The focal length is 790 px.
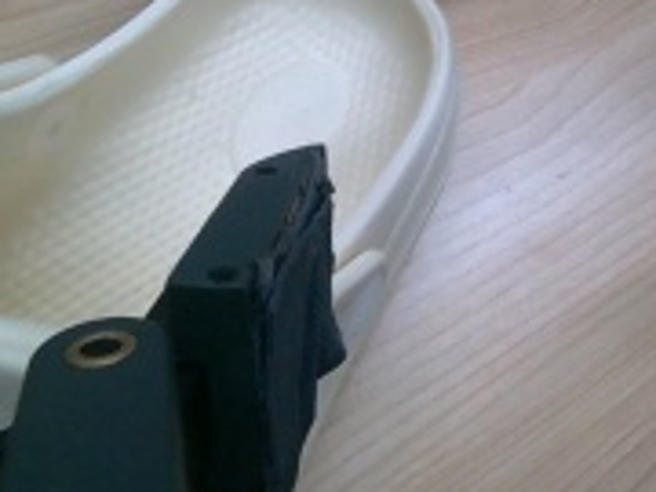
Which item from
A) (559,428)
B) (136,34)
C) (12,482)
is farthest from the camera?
(559,428)

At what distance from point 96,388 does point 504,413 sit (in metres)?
0.167

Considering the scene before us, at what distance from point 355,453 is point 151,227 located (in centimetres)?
7.8

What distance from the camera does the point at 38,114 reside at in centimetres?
18.3

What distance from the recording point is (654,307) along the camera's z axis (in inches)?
9.20

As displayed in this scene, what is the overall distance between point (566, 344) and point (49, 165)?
14.6cm

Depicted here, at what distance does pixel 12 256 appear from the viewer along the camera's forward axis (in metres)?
0.194

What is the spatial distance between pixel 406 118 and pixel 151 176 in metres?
0.066

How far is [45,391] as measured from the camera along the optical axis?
0.070 m

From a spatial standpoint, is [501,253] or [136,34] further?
[501,253]

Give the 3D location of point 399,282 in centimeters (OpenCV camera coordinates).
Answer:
(2.1, 1.0, 22.9)

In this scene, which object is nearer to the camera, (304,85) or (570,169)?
(304,85)

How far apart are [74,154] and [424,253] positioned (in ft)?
0.322

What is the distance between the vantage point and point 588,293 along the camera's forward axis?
0.766ft

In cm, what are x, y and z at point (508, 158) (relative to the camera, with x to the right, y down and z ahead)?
(5.8, -2.8, 24.8)

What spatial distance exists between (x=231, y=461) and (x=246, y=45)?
15.1cm

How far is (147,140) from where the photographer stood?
204 mm

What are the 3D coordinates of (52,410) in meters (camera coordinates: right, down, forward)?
(-0.021, 0.013, 0.067)

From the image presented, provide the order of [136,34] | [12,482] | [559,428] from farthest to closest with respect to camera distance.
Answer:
[559,428], [136,34], [12,482]

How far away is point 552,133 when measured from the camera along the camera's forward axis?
0.833 feet

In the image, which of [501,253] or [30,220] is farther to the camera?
[501,253]

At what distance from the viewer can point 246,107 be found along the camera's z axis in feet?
0.692

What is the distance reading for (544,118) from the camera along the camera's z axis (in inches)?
10.07
